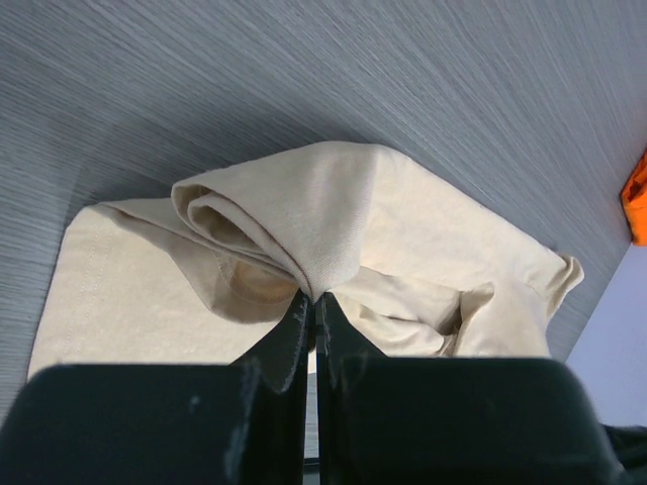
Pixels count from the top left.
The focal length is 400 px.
(1) Compared with pixel (139, 270), is pixel (480, 211) closer to the camera? Return JSON.
Solution: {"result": false}
(2) what is distance of pixel (429, 105) to the camera
Use centimetres. Return JSON.
Solution: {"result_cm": 33.6}
(3) How far into the scene is pixel (343, 91), counting from the camera in centimetres? Return JSON.
Solution: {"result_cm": 28.3}
(4) What's the distance from my viewpoint to pixel (521, 327) in centimetres? Return JSON.
Solution: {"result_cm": 53.8}
